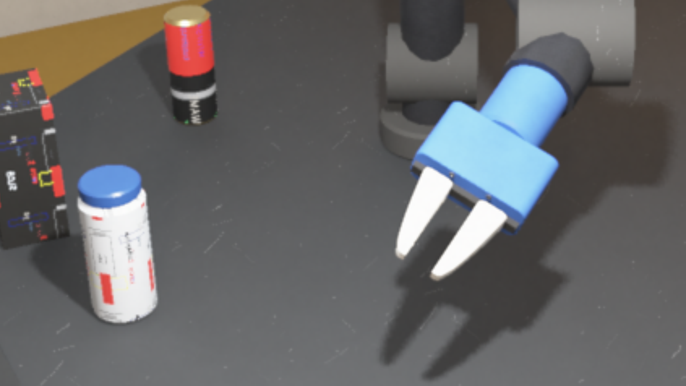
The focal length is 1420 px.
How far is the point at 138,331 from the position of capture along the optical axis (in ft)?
4.304

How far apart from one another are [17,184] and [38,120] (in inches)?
2.84

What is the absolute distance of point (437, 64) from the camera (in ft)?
4.977

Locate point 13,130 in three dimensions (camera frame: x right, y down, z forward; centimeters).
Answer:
(-32.3, -6.1, 137.5)

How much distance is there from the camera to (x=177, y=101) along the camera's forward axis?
164.0 centimetres

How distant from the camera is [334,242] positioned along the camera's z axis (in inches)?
56.40

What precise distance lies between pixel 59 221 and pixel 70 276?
0.076 meters

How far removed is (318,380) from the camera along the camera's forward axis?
1.245 m

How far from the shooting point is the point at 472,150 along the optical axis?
3.800 ft

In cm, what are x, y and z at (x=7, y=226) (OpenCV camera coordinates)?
(-34.0, 3.4, 142.4)

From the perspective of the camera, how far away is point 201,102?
163.7 cm

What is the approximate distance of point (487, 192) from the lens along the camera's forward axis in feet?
3.747

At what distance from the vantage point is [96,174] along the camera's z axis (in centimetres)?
128.0

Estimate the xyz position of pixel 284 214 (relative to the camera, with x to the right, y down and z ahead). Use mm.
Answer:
(-61, 23, 1480)
